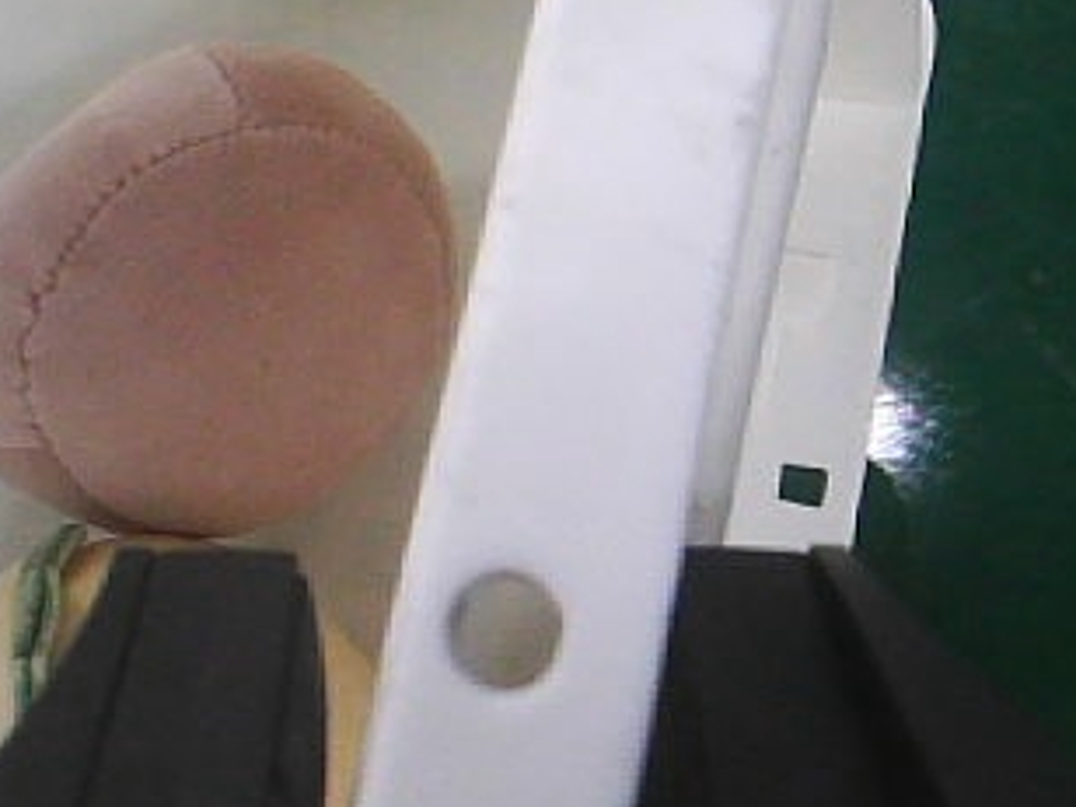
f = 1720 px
> Looking at the pink plush at (193, 302), how wide is it? Answer in a sentence.
The real-world width of the pink plush at (193, 302) is close to 9.0 centimetres.
> How far does the camera sit from the pink plush at (193, 302)? Answer in a sentence.
The range from the camera to the pink plush at (193, 302) is 28.3 centimetres.
